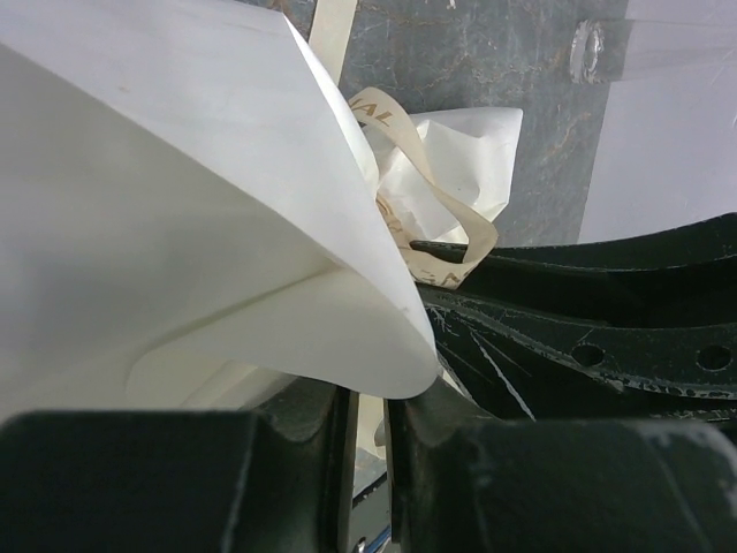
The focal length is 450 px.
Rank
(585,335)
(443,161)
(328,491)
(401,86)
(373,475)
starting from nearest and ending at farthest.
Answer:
1. (328,491)
2. (585,335)
3. (443,161)
4. (401,86)
5. (373,475)

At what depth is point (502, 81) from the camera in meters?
0.377

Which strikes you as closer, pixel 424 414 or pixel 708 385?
pixel 424 414

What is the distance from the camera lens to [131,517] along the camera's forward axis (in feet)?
0.097

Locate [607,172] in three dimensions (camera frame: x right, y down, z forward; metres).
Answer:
(0.375, -0.172, 0.721)

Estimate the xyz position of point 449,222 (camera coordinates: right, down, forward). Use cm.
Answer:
(3.6, -2.7, 21.6)

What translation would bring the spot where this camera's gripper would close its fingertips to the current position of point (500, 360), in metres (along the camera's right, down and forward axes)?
(0.048, 0.011, 0.016)

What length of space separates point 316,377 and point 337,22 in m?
0.189

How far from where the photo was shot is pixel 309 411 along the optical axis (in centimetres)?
7.9

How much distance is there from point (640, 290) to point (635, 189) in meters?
0.650

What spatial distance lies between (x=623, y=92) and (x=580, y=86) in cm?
19.3

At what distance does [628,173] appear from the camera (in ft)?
2.316

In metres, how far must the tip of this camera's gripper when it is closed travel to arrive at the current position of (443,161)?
0.110

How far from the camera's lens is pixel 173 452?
32 millimetres

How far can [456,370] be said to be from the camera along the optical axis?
0.579 ft

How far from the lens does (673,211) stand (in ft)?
2.244

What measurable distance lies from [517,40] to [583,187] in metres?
0.365

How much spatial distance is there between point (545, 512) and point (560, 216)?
0.639m

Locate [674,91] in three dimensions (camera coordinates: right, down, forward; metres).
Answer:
(0.440, -0.275, 0.656)

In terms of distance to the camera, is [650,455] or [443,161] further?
[443,161]

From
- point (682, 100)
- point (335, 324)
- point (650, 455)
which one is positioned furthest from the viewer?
point (682, 100)

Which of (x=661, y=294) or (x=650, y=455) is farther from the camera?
(x=661, y=294)

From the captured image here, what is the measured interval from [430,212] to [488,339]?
0.074 m

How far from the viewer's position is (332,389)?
92mm

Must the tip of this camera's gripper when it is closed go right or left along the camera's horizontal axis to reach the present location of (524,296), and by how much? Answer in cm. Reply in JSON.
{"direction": "right", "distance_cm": 6.1}

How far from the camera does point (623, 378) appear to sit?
0.424 feet

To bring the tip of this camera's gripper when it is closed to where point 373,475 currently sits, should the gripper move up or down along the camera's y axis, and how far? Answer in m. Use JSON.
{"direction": "down", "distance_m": 0.137}
